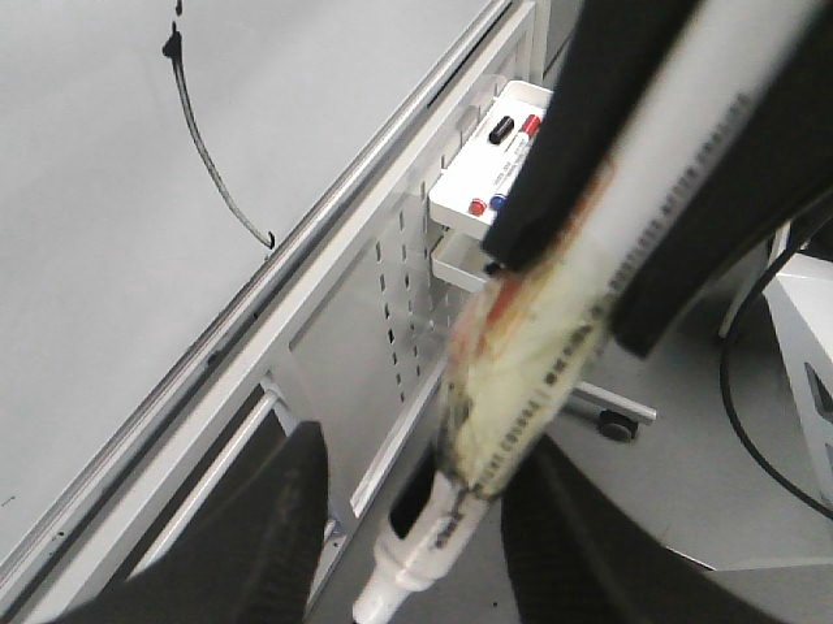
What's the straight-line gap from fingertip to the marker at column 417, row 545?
1.3 centimetres.
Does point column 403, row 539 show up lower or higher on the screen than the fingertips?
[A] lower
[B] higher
A
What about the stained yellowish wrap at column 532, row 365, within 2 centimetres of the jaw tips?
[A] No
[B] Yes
A
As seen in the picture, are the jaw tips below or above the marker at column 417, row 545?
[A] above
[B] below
A
